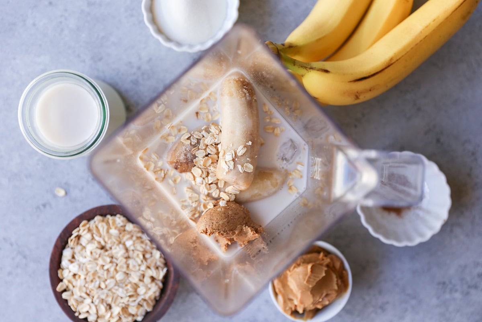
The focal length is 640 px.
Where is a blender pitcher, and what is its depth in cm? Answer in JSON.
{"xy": [276, 213], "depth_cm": 52.2}
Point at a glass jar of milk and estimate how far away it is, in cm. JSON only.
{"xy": [63, 114], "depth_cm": 61.3}
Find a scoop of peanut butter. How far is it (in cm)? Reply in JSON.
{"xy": [229, 224], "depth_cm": 49.4}
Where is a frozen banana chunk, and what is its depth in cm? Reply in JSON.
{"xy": [238, 132], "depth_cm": 49.6}
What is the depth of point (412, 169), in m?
0.629
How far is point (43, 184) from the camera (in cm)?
66.7
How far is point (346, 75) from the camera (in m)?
0.553
